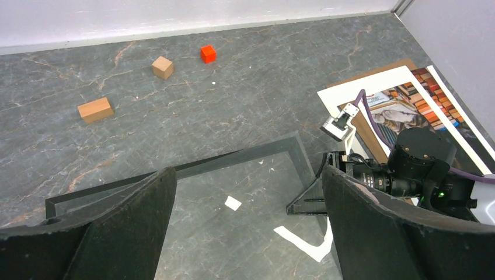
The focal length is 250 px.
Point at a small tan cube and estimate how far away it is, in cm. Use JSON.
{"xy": [162, 66], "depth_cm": 50.4}
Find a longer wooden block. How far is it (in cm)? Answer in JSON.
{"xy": [95, 110], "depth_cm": 44.4}
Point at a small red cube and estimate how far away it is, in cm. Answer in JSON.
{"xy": [208, 53], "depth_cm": 54.9}
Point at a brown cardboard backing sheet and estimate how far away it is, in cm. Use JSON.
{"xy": [363, 129], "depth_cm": 56.4}
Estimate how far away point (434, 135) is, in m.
0.330
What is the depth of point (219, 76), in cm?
55.5
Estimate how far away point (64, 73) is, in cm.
49.0
